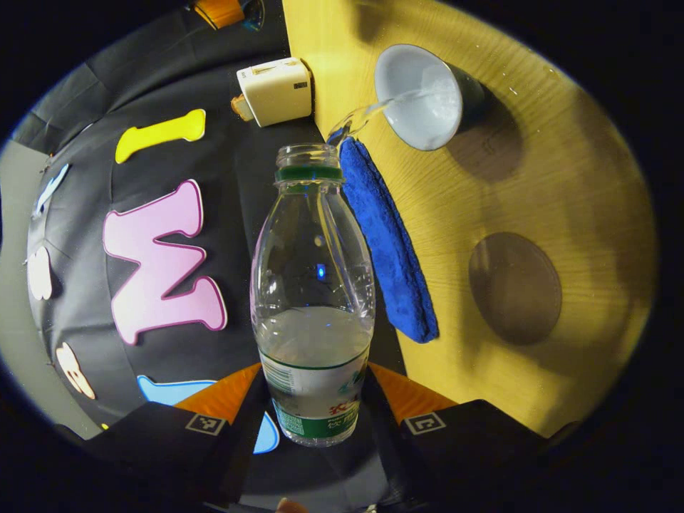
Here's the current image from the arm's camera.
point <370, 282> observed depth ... 10.2 centimeters
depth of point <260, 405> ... 9.0 centimeters
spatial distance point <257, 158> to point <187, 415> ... 53.7 centimeters
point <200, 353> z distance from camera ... 35.3 centimeters
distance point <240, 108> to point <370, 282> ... 55.4 centimeters
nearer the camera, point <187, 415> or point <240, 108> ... Point <187, 415>
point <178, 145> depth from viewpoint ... 40.9 centimeters
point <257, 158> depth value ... 45.9 centimeters
